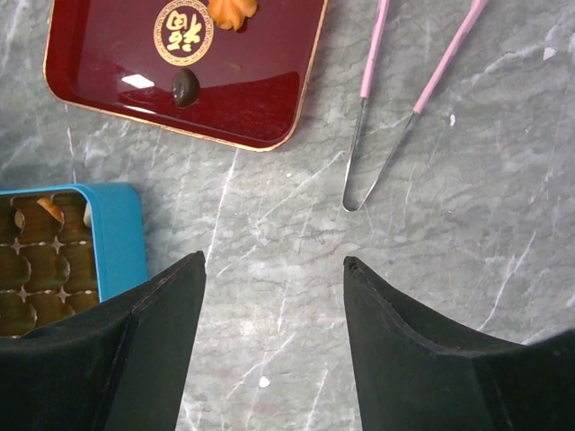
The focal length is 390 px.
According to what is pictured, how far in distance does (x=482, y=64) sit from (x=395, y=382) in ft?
0.891

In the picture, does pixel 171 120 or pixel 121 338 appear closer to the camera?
pixel 121 338

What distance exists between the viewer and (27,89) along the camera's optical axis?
0.375 m

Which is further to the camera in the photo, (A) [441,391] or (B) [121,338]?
(B) [121,338]

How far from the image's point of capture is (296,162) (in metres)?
0.316

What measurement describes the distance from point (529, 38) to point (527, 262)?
158mm

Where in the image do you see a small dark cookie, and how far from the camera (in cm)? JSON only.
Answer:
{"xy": [187, 85], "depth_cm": 32.0}

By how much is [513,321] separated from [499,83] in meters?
0.173

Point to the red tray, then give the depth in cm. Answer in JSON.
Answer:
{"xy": [105, 63], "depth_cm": 34.7}

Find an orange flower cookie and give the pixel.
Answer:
(234, 12)

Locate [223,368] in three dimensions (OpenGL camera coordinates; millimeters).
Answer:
(-58, -138, -351)

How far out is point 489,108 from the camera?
277 mm

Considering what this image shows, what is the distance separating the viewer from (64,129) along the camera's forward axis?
0.368 m

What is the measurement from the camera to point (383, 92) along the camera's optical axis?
0.294 meters

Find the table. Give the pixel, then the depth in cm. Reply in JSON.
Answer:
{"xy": [483, 270], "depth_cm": 28.9}

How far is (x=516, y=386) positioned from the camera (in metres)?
0.042

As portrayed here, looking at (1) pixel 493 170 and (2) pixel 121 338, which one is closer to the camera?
(2) pixel 121 338

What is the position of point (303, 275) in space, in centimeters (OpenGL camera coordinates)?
(1.3, -4.9, -32.4)

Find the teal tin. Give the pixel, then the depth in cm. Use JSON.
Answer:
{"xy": [114, 233], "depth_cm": 31.8}

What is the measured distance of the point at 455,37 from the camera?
0.844 feet

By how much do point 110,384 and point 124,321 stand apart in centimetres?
1.4

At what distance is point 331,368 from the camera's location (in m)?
0.325
